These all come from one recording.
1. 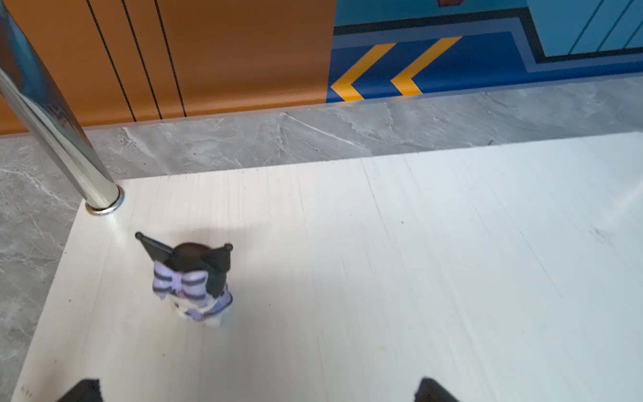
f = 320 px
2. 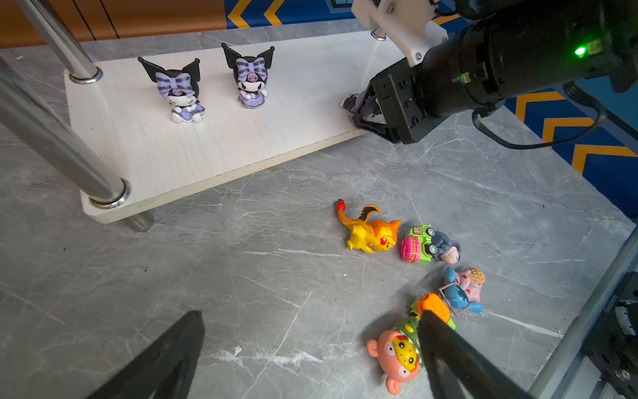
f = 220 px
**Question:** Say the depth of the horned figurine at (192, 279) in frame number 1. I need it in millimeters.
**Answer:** 147

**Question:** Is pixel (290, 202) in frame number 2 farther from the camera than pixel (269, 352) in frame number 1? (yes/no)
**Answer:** yes

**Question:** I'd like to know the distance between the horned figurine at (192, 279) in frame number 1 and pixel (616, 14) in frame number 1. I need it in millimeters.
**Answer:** 598

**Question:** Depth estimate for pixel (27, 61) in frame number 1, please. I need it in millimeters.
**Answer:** 154

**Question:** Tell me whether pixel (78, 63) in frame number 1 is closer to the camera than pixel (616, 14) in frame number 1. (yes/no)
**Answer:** yes

